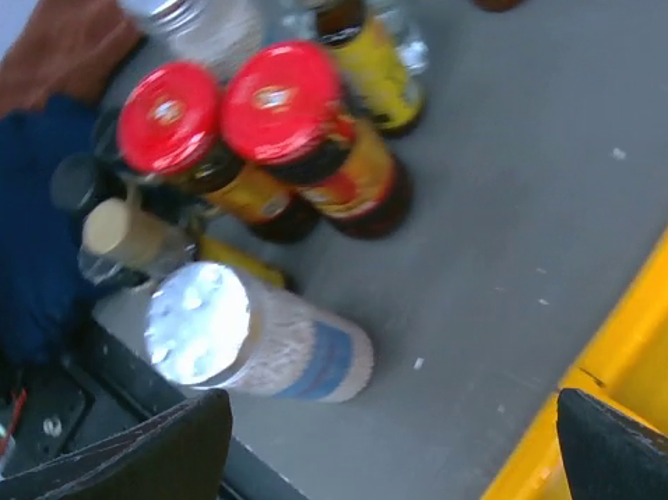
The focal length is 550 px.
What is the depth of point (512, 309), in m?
0.351
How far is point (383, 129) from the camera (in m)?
0.387
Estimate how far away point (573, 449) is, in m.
0.135
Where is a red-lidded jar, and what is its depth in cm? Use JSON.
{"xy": [287, 119], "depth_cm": 26.6}
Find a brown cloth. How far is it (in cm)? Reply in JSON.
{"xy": [76, 38], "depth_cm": 52.1}
